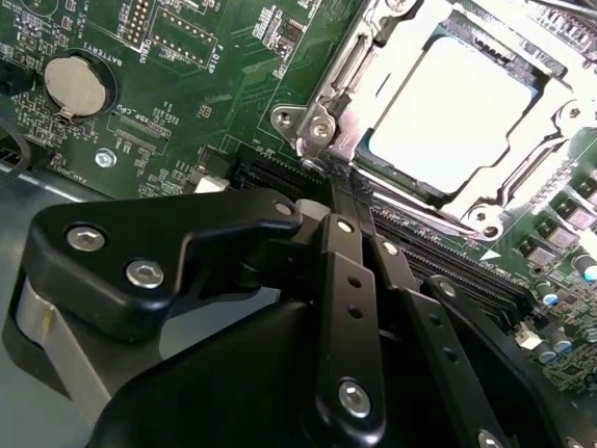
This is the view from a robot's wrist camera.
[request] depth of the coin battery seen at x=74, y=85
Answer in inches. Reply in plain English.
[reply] The coin battery seen at x=74, y=85 sits 5.4 in from the camera.
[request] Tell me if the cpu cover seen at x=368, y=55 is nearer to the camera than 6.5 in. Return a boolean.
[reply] true
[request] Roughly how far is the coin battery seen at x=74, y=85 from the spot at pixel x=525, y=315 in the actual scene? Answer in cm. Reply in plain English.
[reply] The 3D distance between the coin battery seen at x=74, y=85 and the spot at pixel x=525, y=315 comes to 19.3 cm.
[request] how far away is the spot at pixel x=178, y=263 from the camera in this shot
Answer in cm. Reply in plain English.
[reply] The distance between the lens and the spot at pixel x=178, y=263 is 7.8 cm.
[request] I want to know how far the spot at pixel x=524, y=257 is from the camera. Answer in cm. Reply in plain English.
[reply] The z-distance from the camera to the spot at pixel x=524, y=257 is 16.4 cm.
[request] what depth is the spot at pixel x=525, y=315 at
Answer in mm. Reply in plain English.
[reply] In camera coordinates, the spot at pixel x=525, y=315 has a depth of 171 mm.
